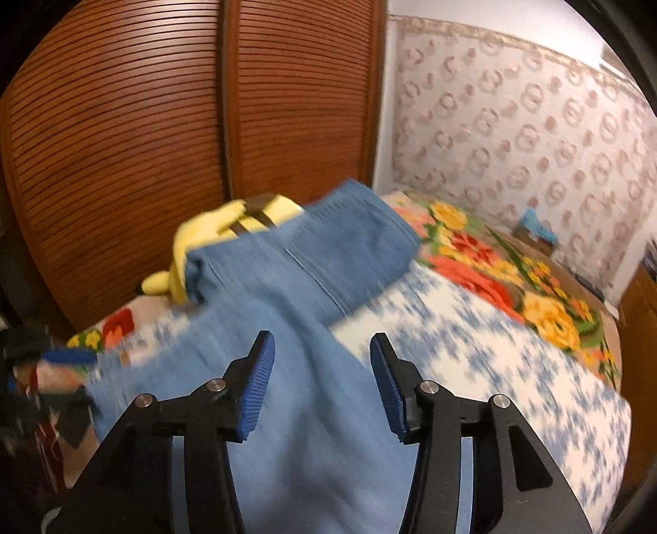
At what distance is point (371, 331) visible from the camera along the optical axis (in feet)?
0.911

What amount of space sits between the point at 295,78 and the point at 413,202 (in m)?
0.815

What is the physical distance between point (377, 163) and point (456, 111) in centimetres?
90.6

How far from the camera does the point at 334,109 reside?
2.856 ft

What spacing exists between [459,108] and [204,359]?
208.2 centimetres

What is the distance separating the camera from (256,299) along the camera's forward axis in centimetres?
20.7

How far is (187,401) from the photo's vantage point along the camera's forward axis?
0.211ft

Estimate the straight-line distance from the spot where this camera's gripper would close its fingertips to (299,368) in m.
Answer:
0.073

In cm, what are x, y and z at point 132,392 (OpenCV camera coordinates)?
(-14.7, 9.5, 13.8)

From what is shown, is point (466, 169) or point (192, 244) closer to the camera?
point (192, 244)

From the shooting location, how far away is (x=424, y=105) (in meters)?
1.557

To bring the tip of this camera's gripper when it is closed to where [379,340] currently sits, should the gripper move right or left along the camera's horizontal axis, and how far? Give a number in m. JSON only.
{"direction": "right", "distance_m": 0.025}

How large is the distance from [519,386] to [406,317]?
174 millimetres

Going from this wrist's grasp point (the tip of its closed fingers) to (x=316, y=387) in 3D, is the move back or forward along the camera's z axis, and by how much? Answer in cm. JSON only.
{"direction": "forward", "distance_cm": 5.3}

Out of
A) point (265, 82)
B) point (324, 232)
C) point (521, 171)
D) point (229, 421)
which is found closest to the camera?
point (229, 421)

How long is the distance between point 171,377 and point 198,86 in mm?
749

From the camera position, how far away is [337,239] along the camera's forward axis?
32.2 centimetres

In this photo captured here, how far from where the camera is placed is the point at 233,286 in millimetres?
243

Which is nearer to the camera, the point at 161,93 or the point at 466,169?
the point at 161,93

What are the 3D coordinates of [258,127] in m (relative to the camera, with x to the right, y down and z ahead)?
(-0.202, -0.457, 0.696)

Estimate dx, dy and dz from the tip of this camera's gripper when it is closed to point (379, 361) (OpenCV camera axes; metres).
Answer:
(0.023, 0.001, -0.031)

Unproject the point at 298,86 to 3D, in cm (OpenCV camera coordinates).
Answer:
(-7.9, -64.4, 70.7)

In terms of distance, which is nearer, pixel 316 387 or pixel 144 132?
pixel 316 387

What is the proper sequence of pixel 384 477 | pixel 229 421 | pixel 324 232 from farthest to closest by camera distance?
pixel 324 232 > pixel 384 477 > pixel 229 421

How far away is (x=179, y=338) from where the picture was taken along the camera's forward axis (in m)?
0.178

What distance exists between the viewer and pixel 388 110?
178.4 cm

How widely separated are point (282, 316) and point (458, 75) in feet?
6.822
